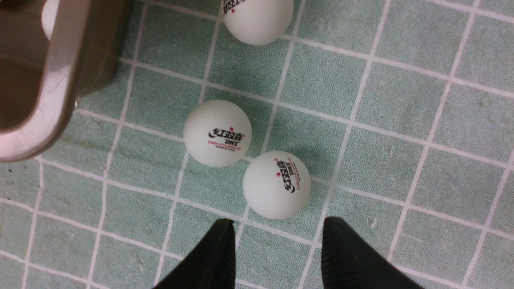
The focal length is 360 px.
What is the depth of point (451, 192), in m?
0.225
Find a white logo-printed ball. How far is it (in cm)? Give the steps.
Pixel: (258, 19)
Edge pixels: (224, 22), (290, 22)
Apparent size = 290 - 224 = 66 px
Real size ≈ 3.6 cm
Depth = focal length * real size / apparent size = 360 * 3.6 / 66 = 19.6 cm
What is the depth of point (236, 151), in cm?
20.7
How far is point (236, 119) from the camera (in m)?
0.205
